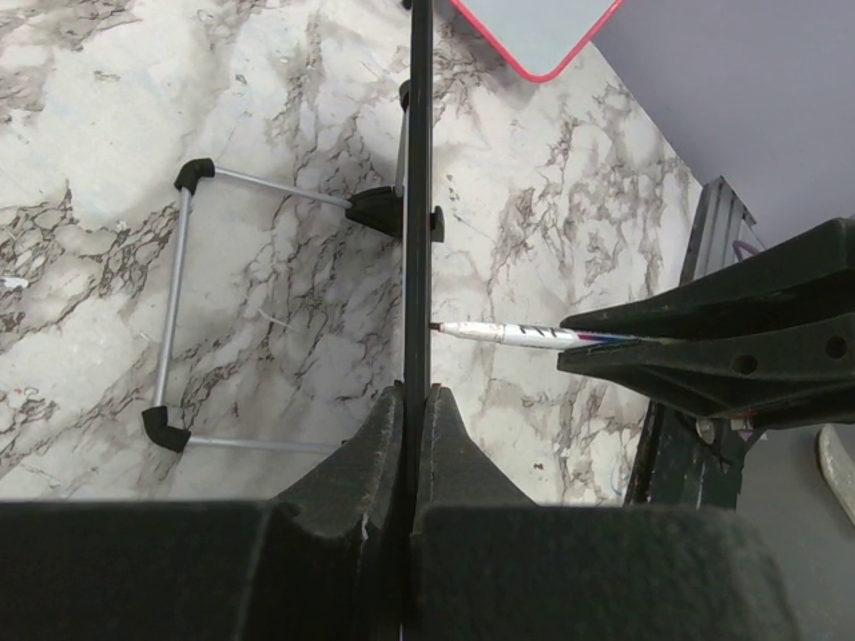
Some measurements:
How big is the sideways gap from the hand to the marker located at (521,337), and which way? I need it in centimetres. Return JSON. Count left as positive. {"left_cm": -4.2}
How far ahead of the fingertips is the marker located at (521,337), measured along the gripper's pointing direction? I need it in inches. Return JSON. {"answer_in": 3.3}
